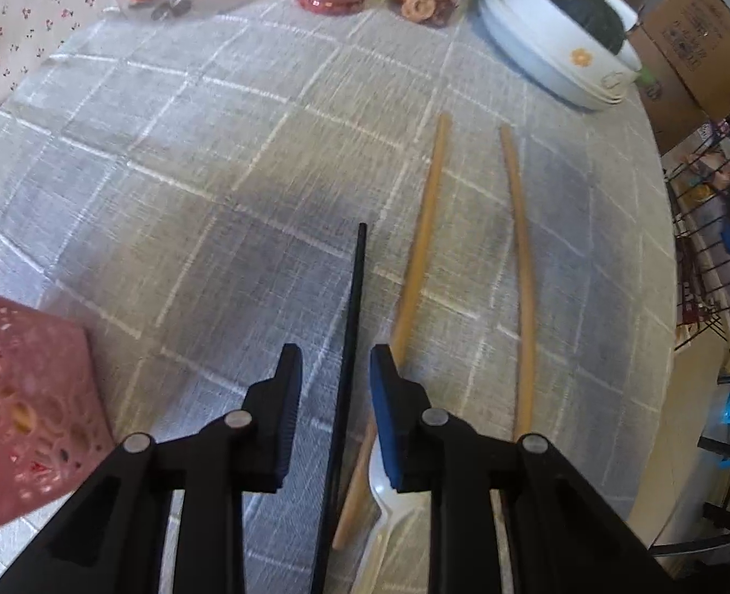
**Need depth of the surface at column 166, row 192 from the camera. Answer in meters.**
0.136 m

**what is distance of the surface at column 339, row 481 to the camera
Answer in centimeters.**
13.0 cm

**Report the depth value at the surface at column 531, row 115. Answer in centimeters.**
20.8 cm

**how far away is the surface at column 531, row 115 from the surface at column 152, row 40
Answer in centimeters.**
29.1 cm

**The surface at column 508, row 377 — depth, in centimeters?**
15.9 cm

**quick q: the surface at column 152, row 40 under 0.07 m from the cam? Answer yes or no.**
No

